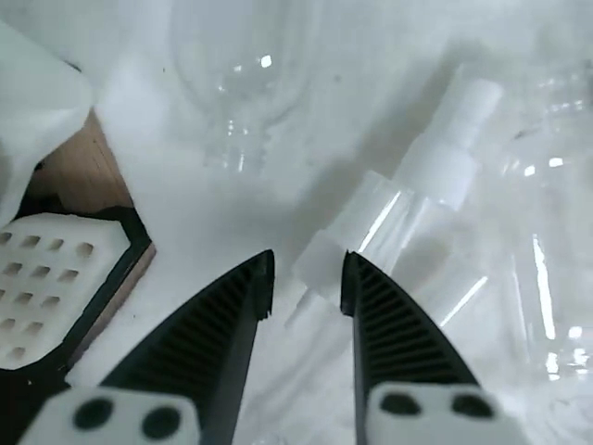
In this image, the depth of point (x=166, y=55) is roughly 13.5 cm.
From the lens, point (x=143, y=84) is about 13.6 cm away.
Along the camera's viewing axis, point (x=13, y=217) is 12.3 cm out.
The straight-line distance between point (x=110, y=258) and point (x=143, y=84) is 5.7 cm.
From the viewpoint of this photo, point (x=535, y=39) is 13.0 cm away.
